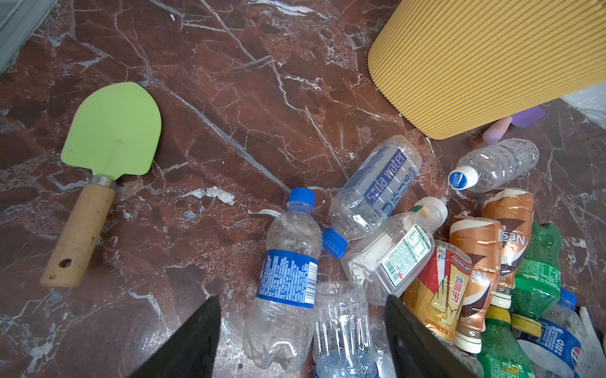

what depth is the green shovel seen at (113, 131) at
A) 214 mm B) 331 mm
A
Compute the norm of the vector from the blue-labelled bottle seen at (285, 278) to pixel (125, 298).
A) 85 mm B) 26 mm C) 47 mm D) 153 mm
D
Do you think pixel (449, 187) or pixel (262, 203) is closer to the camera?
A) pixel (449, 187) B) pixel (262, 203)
B
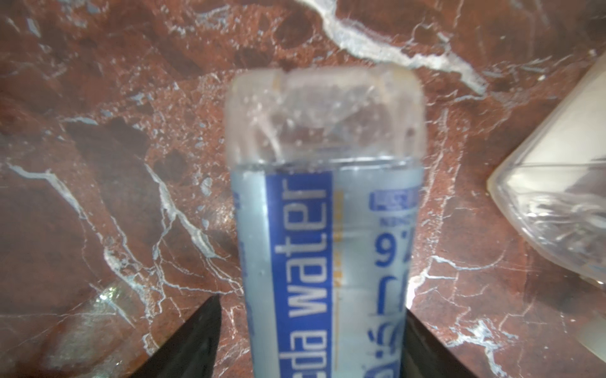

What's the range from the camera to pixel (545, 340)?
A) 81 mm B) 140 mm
B
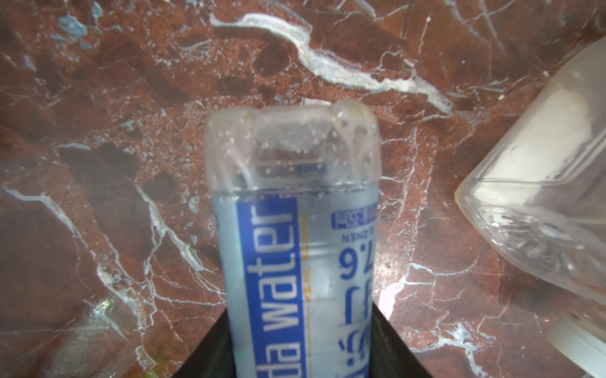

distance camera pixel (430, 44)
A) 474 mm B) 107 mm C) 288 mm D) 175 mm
B
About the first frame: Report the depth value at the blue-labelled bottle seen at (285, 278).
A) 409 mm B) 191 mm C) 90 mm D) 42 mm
B
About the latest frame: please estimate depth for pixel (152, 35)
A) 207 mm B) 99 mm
B
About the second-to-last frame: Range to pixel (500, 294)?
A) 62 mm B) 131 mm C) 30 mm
B
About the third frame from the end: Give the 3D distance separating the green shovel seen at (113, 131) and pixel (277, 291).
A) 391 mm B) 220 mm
B
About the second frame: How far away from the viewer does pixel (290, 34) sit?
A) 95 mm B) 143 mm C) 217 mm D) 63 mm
A
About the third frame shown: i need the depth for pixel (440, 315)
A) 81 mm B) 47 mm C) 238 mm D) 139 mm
D
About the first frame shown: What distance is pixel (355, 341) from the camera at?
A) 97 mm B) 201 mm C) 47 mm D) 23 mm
B
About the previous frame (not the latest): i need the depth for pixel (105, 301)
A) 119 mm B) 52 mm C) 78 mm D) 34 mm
A
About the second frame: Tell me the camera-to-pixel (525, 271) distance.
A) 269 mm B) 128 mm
B
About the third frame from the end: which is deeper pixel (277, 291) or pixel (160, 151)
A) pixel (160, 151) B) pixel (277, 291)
A
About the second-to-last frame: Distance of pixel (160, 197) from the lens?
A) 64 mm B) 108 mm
B
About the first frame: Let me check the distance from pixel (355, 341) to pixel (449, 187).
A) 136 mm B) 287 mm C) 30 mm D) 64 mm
B
